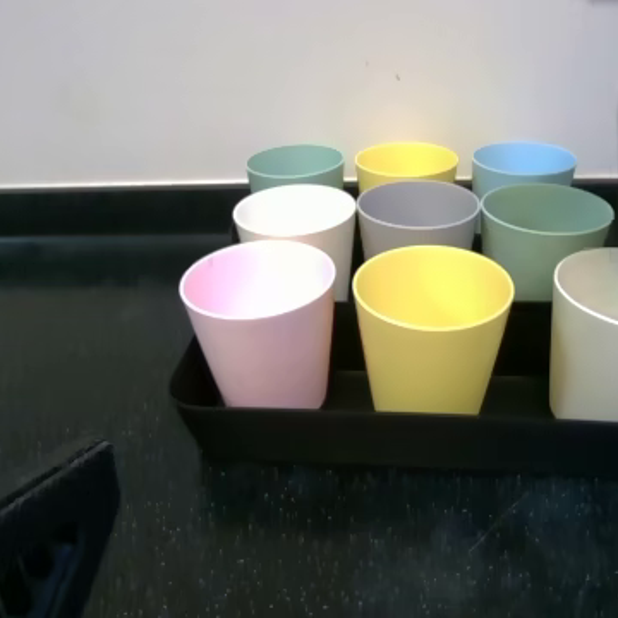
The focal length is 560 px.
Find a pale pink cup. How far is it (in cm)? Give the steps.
Location: (254, 289)
Opposite edges: (256, 241), (256, 405)
Apparent span = 405 - 241 = 164 px
Physical span ~ 8.5 cm
Distance from the camera = focal length * physical span / apparent span = 560 * 8.5 / 164 = 29.0 cm
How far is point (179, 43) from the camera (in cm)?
44.0
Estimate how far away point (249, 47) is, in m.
0.439
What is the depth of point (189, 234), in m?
0.516
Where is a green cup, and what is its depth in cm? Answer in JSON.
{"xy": [553, 217], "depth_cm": 35.4}
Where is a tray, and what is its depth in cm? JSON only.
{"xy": [510, 438], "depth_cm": 26.1}
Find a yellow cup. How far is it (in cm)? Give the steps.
Location: (430, 290)
Opposite edges: (428, 411), (435, 246)
Apparent span = sqrt((435 - 428)**2 + (411 - 246)**2) = 165 px
Physical span ~ 8.6 cm
Distance from the camera = focal length * physical span / apparent span = 560 * 8.6 / 165 = 29.2 cm
